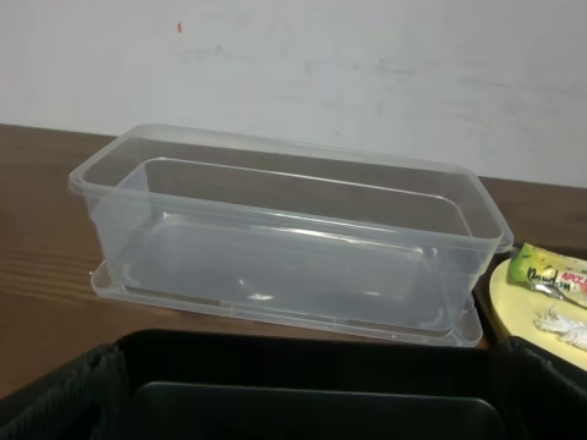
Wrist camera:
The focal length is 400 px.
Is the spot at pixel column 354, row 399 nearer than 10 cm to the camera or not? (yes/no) no
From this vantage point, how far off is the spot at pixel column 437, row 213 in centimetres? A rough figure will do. The camera is 38 cm from the spot at pixel column 437, row 213.
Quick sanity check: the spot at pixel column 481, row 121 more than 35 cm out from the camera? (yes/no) yes
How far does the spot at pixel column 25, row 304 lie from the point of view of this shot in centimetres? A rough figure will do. Around 32 cm.
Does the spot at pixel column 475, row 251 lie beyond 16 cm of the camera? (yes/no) yes
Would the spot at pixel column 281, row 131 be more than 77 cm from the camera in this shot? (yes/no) no
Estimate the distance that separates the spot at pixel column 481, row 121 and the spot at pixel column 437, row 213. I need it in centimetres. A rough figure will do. I'd say 26 cm.
